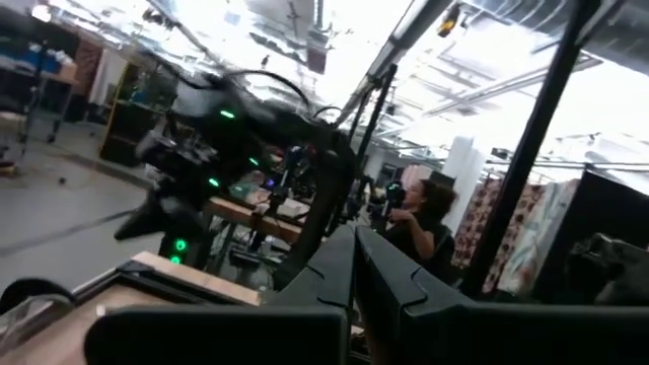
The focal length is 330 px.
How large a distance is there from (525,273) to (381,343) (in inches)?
111.24

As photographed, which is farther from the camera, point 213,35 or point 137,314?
point 213,35

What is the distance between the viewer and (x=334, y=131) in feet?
2.03

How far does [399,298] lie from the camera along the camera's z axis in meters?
0.06

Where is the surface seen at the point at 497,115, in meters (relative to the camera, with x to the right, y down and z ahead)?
(2.300, -0.946, 4.396)

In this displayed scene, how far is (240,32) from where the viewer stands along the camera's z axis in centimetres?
487.5

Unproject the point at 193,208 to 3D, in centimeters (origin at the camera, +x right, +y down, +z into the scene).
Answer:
(-17.2, 3.0, 42.3)

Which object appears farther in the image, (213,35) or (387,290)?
(213,35)

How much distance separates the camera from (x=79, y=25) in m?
4.61

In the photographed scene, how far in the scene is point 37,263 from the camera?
2.08 meters

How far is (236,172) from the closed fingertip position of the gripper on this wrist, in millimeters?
355

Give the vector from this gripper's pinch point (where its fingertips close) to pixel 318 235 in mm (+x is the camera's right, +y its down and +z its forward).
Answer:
(-26, 88, 589)

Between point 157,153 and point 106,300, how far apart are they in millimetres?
424

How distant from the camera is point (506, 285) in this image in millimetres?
2664

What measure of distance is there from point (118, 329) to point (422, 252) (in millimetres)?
2134

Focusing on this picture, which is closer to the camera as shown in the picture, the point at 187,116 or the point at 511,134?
the point at 187,116

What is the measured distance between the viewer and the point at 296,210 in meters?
1.99

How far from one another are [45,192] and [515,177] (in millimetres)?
3974

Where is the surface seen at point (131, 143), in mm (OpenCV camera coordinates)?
(-2892, -619, 4831)

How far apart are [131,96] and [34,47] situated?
4.529ft

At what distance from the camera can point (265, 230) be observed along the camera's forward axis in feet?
5.67

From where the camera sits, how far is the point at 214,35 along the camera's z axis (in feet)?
16.04

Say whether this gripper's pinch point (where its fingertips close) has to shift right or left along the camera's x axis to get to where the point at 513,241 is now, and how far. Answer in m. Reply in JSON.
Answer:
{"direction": "right", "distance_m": 1.729}

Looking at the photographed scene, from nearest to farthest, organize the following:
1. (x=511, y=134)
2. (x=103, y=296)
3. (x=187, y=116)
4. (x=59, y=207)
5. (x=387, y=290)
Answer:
(x=387, y=290)
(x=187, y=116)
(x=103, y=296)
(x=59, y=207)
(x=511, y=134)

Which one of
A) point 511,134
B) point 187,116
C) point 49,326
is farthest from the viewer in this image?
point 511,134

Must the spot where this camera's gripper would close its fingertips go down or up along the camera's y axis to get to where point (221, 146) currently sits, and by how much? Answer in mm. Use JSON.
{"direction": "up", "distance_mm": 67}

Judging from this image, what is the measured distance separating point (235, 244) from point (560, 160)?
372.0 cm
